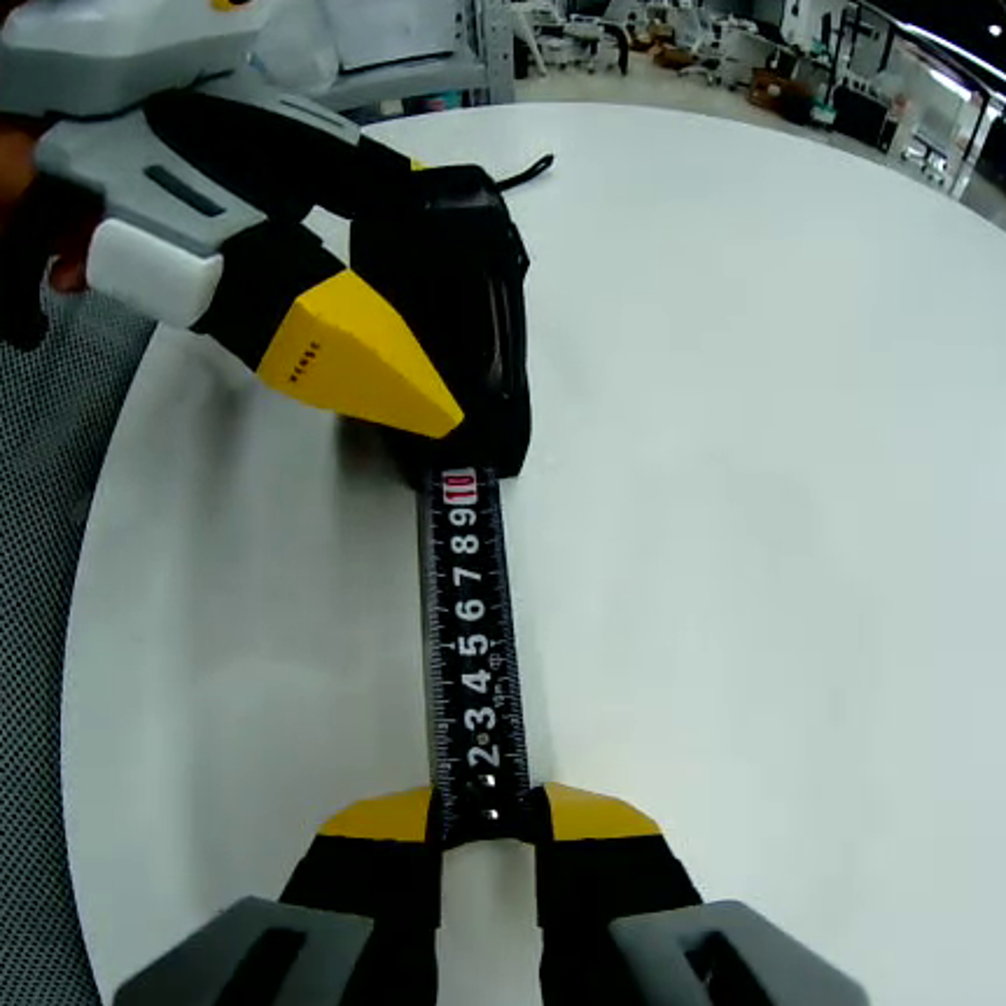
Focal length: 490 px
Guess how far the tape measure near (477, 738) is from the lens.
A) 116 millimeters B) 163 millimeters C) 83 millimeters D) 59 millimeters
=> A) 116 millimeters
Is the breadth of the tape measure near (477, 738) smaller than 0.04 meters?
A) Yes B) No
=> A) Yes
